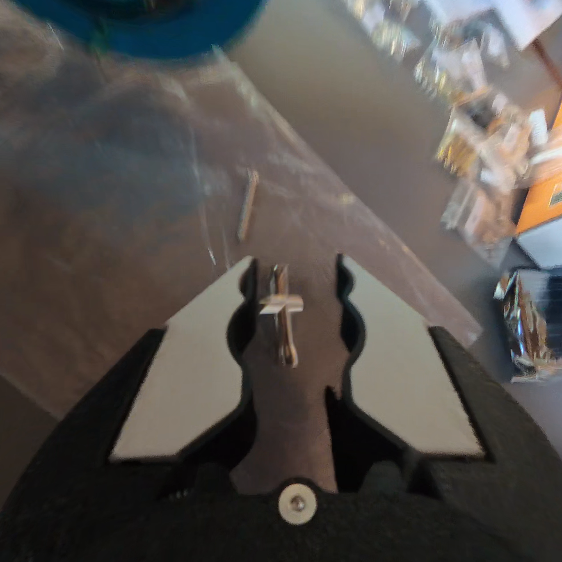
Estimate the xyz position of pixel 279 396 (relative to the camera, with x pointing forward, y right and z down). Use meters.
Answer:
(0.153, 0.000, 0.055)

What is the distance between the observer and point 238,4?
0.12m

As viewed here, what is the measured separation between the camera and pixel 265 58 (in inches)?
8.03

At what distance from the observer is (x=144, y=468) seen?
2.40 inches

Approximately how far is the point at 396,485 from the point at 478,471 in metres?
0.02

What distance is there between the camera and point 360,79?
230mm

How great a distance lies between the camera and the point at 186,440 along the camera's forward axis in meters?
0.07

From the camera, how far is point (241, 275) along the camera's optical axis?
0.389ft

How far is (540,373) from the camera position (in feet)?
0.63

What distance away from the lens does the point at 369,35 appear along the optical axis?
9.66 inches

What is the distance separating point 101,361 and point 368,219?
0.513 ft

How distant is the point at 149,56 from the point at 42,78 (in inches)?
1.99

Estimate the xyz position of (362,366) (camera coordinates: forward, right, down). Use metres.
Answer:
(0.079, 0.020, 0.021)

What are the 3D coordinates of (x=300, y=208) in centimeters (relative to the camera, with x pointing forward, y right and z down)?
(18.5, 1.2, -4.0)

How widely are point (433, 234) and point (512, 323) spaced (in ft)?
0.24

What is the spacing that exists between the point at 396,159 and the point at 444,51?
13.2cm

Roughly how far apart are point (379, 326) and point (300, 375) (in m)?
0.08

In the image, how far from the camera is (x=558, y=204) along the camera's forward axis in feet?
0.72
